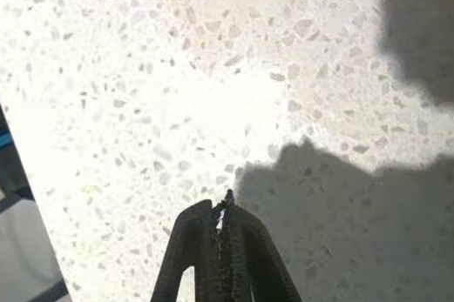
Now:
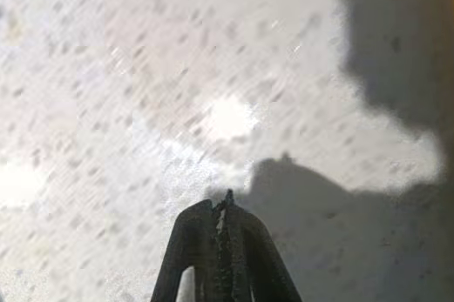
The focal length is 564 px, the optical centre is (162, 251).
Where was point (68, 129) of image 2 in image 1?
[114, 71]
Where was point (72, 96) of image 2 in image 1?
[118, 39]
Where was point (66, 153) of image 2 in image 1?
[112, 95]
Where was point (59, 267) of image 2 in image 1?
[103, 204]
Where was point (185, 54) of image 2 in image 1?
out of view
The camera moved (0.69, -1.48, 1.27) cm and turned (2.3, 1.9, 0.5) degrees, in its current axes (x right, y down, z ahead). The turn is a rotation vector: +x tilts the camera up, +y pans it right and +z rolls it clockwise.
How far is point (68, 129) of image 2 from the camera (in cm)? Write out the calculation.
Same point in image 1: (114, 71)
Lens distortion: small
With the camera's turn undone = (114, 71) rotated by (-2.3, -1.9, -0.5) degrees = (94, 96)
Parallax in y = 96 - 129 = -33 px
Pixels from centre = 96 - 251 = -155 px
Depth = (focal length · move down - pixels from centre · move ahead) / parallax = (564 · (-1.48) - (-155) · 1.27) / (-33) = (-834.72 - (-196.85)) / (-33) = -637.87 / (-33) = 19.3 cm
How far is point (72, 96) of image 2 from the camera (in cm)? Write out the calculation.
Same point in image 1: (118, 39)
Lens distortion: small
With the camera's turn undone = (118, 39) rotated by (-2.3, -1.9, -0.5) degrees = (98, 64)
Parallax in y = 64 - 96 = -32 px
Pixels from centre = 64 - 251 = -187 px
Depth = (focal length · move down - pixels from centre · move ahead) / parallax = (564 · (-1.48) - (-187) · 1.27) / (-32) = (-834.72 - (-237.49)) / (-32) = -597.23 / (-32) = 18.7 cm
